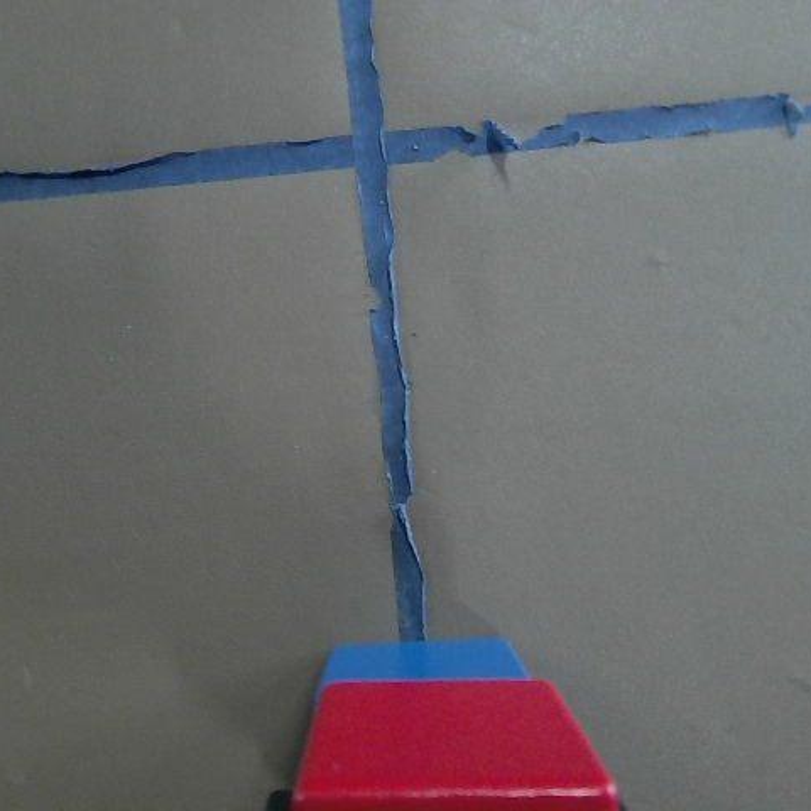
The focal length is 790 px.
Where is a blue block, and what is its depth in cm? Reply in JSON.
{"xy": [446, 659], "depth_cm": 20.3}
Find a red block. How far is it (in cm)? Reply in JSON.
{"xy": [394, 744], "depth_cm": 14.2}
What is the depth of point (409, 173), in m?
0.23
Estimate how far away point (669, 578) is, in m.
0.22
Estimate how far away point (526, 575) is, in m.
0.22
